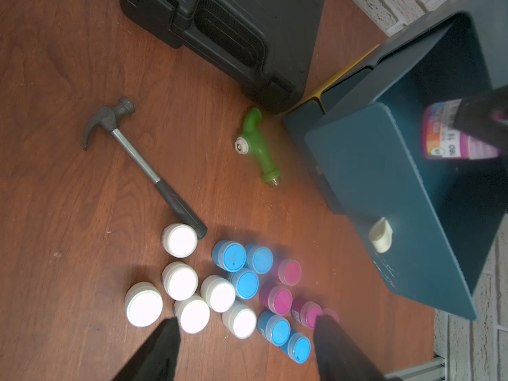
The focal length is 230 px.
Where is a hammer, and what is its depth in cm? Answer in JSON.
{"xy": [145, 164], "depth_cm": 25.6}
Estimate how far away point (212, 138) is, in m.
0.307
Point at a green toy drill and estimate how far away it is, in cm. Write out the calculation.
Pixel: (259, 146)
Edges: (244, 118), (264, 181)
Size in the image = sqrt((264 - 244)^2 + (181 - 118)^2) = 66 px
Real size: about 8.8 cm
Depth = focal length * real size / size in the image = 230 * 8.8 / 66 = 30.7 cm
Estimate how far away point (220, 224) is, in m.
0.307
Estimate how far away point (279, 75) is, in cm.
28.5
